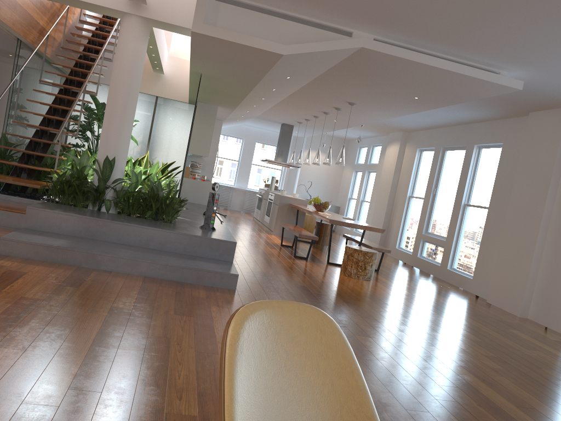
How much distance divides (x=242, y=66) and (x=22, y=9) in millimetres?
3070

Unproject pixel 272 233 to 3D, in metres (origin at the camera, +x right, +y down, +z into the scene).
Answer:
(-0.18, 0.47, 10.07)

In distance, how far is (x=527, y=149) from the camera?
6.62 m

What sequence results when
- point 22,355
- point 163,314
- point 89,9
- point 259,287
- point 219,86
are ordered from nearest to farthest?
point 22,355
point 163,314
point 259,287
point 89,9
point 219,86

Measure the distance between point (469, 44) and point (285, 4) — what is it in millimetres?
1763

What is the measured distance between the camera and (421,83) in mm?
5634

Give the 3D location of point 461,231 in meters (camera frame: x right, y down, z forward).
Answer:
(3.04, 0.35, 8.15)

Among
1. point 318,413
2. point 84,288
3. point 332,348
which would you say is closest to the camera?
point 318,413

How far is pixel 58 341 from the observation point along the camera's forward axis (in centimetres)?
264

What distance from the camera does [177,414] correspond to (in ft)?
6.98

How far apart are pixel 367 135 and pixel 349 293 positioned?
770 cm

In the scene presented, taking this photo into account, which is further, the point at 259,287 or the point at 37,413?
the point at 259,287

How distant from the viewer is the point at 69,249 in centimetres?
429

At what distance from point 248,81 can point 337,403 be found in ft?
17.5

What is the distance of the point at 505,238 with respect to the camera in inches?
265

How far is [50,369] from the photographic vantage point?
231 centimetres

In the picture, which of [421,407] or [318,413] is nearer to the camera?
[318,413]

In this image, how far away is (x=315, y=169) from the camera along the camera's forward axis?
14403mm

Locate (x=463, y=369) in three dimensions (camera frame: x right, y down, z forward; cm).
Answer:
(135, 117, 358)

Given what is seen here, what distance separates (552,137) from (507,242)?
1.49 metres

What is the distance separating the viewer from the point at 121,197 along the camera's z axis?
215 inches

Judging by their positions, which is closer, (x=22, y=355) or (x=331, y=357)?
(x=331, y=357)

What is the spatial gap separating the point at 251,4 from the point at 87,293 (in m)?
3.00
